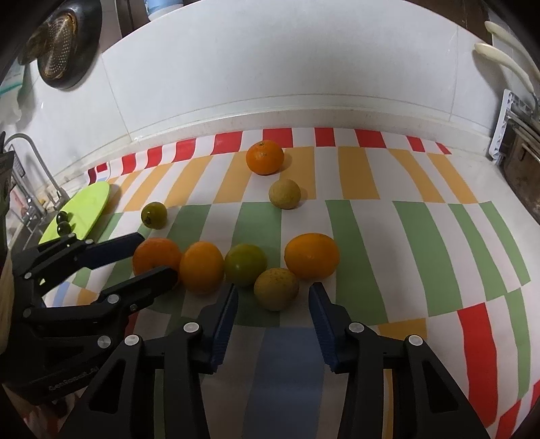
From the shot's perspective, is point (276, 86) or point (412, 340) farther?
point (276, 86)

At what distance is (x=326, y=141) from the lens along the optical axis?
10.21 inches

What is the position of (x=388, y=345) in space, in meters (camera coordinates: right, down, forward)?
(0.047, 0.046, 0.066)

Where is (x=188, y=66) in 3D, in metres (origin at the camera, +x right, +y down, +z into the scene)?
(-0.125, -0.244, 0.215)

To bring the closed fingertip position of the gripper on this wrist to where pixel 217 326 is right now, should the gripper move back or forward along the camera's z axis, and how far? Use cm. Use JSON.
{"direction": "back", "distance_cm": 4.9}

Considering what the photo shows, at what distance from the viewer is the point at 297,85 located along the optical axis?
0.793ft

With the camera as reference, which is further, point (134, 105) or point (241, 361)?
point (134, 105)

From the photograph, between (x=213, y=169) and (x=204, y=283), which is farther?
(x=213, y=169)

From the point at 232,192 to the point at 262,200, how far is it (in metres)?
0.036

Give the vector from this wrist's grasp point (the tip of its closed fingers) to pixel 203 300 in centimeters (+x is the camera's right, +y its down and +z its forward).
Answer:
(-5.1, 1.1, 0.8)

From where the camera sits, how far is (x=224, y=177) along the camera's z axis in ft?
0.772

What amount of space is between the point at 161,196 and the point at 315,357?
0.782 feet

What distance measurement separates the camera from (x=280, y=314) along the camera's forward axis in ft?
0.410

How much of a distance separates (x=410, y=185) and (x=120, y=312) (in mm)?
273

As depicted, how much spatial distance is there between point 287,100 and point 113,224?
0.296 meters

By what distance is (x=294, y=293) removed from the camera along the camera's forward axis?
0.119 meters

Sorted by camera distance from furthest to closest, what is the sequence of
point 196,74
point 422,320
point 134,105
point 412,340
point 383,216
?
point 134,105, point 196,74, point 383,216, point 422,320, point 412,340

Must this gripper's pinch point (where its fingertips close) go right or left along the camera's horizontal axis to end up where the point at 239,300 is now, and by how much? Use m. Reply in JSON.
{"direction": "left", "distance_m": 0.024}

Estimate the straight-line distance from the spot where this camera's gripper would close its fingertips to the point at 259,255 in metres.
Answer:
0.024

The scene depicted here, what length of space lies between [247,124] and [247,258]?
23.2 cm

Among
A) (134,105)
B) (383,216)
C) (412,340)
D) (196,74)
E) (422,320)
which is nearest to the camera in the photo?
(412,340)

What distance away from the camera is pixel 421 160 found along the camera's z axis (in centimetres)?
21.9

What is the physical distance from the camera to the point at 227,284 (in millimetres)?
112

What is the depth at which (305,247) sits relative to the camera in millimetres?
126

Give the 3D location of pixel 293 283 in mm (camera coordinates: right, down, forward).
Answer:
(12, 30, 118)

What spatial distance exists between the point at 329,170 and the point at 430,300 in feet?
0.551

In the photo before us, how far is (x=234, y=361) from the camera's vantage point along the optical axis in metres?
0.107
